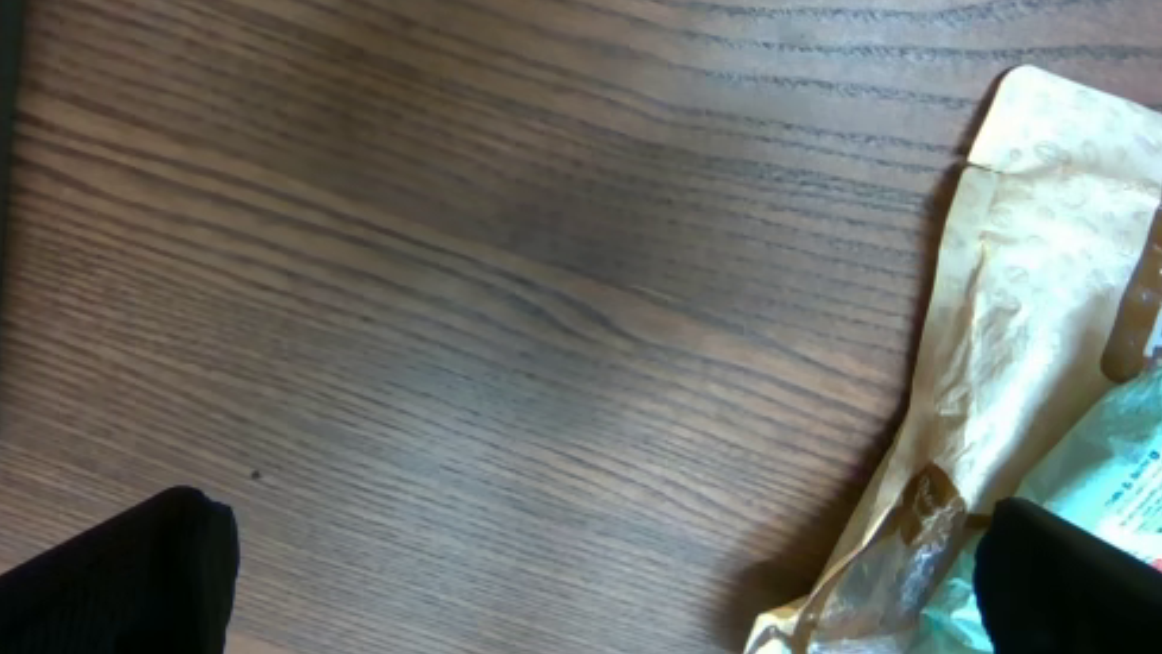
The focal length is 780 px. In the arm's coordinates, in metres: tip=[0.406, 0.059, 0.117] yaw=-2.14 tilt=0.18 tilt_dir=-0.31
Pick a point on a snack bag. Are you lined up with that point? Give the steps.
Snack bag: pixel (1139, 246)
Spot straight below the gripper: (612, 260)
Error right in the image ≈ 0.131 m
Error up in the image ≈ 0.013 m
Image right, in the arm's axes = (cos(yaw), sin(yaw)) = (cos(-2.14), sin(-2.14)) = (-0.539, -0.842)
Image up, in the arm's axes = (-sin(yaw), cos(yaw)) = (0.842, -0.539)
Move = error right × image right + error up × image up = 0.131 × (-0.539, -0.842) + 0.013 × (0.842, -0.539) = (-0.060, -0.117) m
New position = tip + move = (0.406, 0.059) + (-0.060, -0.117) = (0.346, -0.058) m
Distance to move = √((-0.060)² + (-0.117)²) = 0.131 m
Lined up (within 0.02 m)? 0.131 ≥ 0.02, so no
